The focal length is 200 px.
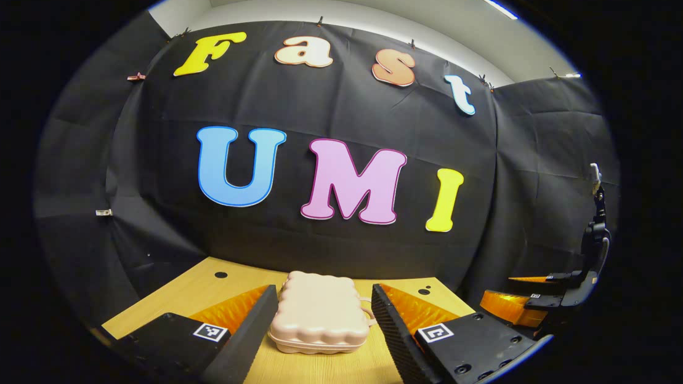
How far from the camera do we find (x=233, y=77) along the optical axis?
0.58 meters

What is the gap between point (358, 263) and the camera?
2.559 ft

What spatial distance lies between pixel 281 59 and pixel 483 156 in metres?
1.04

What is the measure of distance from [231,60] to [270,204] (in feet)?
2.39

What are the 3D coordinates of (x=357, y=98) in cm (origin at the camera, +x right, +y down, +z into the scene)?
(6.6, -40.7, 69.0)

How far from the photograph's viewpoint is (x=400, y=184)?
73.7 centimetres

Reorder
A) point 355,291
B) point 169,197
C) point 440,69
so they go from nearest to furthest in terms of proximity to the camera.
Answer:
1. point 355,291
2. point 169,197
3. point 440,69

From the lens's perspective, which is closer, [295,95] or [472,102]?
[295,95]

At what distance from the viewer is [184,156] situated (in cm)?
59.6

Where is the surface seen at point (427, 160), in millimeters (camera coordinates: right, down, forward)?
(347, -146, 742)

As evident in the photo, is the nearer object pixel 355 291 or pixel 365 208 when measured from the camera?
pixel 355 291

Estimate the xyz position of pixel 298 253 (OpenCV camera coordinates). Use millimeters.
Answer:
(-169, 278, 744)

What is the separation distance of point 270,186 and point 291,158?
13.5cm

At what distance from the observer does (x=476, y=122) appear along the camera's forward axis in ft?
2.55

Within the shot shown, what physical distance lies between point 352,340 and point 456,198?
0.74m

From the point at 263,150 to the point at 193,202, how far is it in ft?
1.26

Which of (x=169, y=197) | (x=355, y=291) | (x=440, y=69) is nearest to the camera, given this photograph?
(x=355, y=291)

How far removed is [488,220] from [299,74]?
1.17 m

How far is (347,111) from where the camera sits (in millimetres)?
688

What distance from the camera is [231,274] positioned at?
2.248 feet

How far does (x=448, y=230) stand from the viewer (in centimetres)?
79.9

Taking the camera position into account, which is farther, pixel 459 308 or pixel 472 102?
pixel 472 102

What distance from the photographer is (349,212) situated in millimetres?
718
